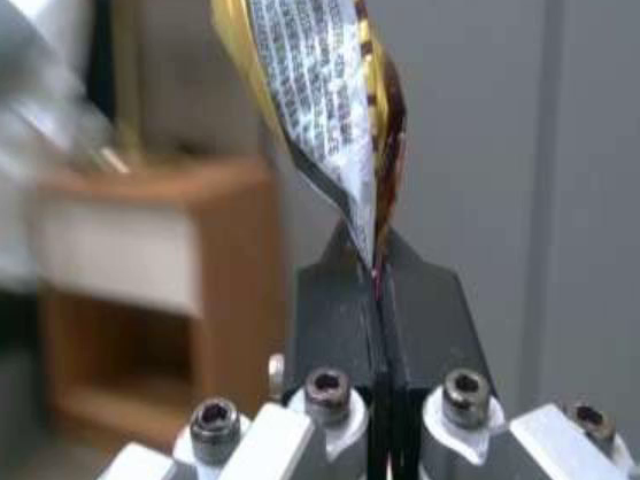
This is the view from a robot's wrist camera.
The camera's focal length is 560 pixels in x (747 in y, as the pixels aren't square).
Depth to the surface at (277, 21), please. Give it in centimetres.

Looks like 12.7cm.

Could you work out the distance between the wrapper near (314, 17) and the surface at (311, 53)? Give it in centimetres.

Around 0.6cm, point to point.

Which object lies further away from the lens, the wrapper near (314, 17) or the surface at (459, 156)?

The surface at (459, 156) is further away.

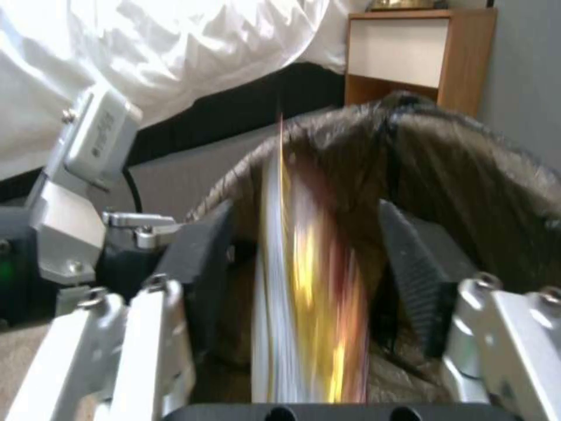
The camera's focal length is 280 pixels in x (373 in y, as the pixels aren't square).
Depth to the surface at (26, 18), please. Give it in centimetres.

Looks like 51.2cm.

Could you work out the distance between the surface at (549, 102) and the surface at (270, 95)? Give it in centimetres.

Around 89.5cm, point to point.

